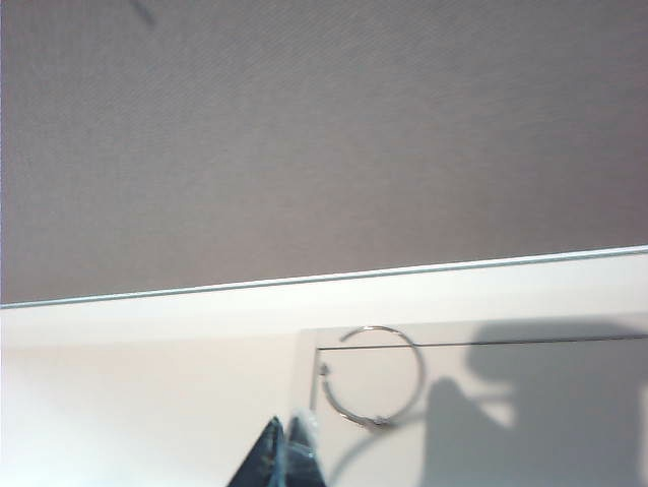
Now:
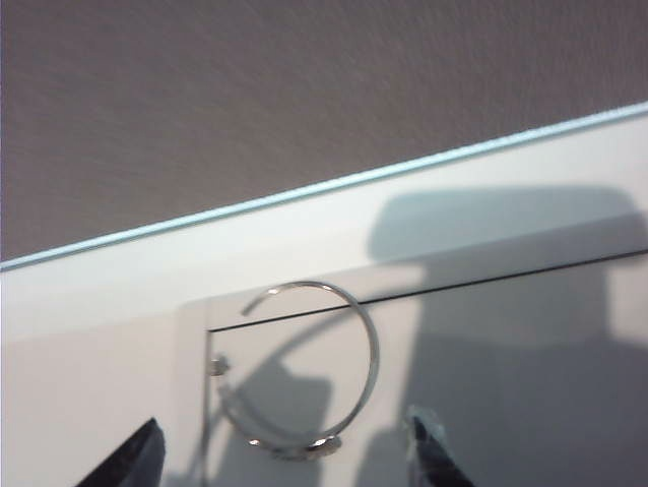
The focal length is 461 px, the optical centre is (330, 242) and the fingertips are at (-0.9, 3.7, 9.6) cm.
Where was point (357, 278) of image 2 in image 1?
[417, 329]
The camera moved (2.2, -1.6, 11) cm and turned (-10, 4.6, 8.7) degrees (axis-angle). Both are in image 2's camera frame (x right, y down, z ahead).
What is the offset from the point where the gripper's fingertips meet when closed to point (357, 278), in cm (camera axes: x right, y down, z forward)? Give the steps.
In image 1: (417, 329)
Lens distortion: small
With the camera's turn undone = (417, 329) rotated by (10, -4.6, -8.7) degrees = (384, 236)
Shift in y = 236 - 278 = -42 px
Pixels from centre = 236 - 242 = -6 px
Depth = (focal length * move down - pixels from centre * move ahead) / shift = (461 * (-1.6) - (-6) * 11) / (-42) = (-737.6 - (-66)) / (-42) = -671.6 / (-42) = 16.0 cm
Right of the camera = (x - centre x) * depth / focal length = (357 - 330) * 16.0 / 461 = 0.9 cm
Down from the camera = (y - centre y) * depth / focal length = (278 - 242) * 16.0 / 461 = 1.2 cm
From the fingertips = (right, down, depth) - fingertips = (0.9, 1.2, 16.0) - (-0.9, 3.7, 9.6) = (1.8, -2.5, 6.4) cm
Is that point where the fingertips would close? no
